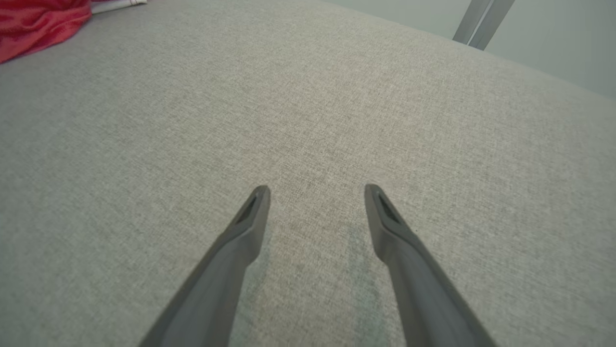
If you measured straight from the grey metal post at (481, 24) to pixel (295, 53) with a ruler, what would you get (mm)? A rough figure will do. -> 515
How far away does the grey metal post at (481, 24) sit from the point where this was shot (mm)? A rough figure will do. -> 494
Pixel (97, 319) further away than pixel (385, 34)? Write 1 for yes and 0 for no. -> 0
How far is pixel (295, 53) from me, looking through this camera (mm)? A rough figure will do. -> 221
